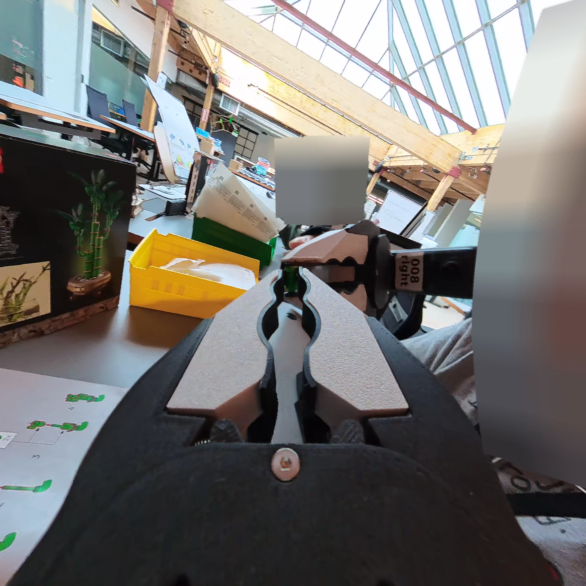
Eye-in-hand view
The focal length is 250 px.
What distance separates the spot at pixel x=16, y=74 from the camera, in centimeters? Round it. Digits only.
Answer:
389
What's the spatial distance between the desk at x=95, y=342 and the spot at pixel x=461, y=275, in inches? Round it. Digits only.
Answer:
20
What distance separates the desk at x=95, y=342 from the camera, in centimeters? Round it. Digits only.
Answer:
39
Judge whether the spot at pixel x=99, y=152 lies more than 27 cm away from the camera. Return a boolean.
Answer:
True
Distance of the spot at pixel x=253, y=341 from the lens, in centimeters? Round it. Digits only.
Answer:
8
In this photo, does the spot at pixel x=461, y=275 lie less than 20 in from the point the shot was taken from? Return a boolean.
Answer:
True
